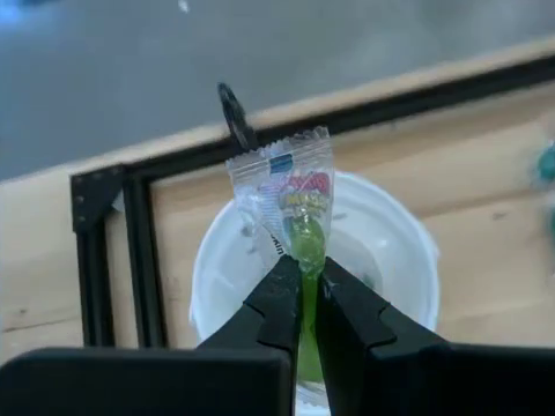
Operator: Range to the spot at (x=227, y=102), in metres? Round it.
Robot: Estimated at 0.35 metres.
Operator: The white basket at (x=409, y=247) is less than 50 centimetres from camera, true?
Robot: Yes.
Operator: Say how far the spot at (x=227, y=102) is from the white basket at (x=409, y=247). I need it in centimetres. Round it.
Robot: It's about 22 centimetres.
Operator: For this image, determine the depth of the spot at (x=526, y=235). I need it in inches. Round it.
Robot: Maybe 12 inches.
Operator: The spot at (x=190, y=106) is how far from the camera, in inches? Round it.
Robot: Roughly 54 inches from the viewpoint.
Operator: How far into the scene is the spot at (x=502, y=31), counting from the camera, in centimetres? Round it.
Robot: Maybe 125 centimetres.
